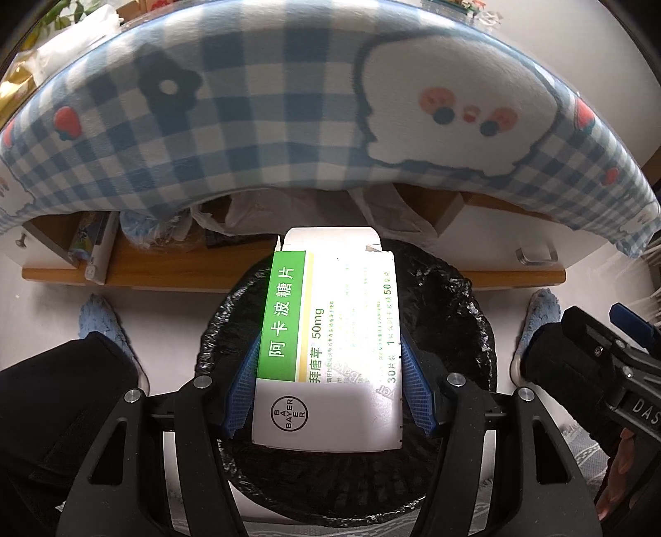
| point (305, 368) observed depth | 9.7cm |
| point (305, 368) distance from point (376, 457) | 26.1cm |
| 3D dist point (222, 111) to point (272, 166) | 4.2cm |
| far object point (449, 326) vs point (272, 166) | point (449, 326) |
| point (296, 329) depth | 10.6cm |
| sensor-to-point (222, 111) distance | 8.4cm |
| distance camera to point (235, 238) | 31.5cm |
